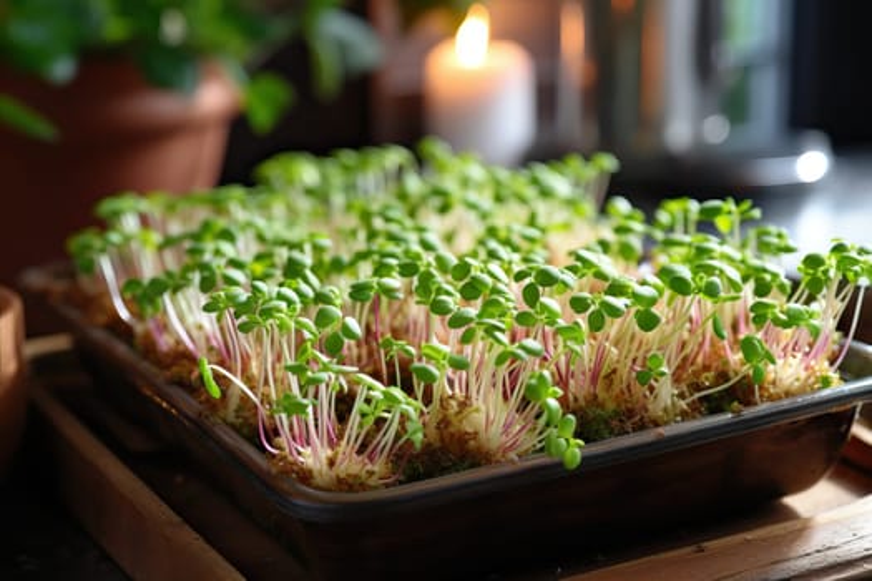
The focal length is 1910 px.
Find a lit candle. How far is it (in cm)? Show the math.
Pixel: (480, 93)
Edge pixels: (460, 25), (505, 165)
Size in the image = √((505 - 460)² + (165 - 25)²) = 147 px
Physical size ≈ 9.2 cm
Depth = focal length · physical size / size in the image = 1910 · 9.2 / 147 = 119.5 cm
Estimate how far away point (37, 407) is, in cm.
78.9
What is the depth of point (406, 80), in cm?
134.7
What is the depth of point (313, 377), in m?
0.67
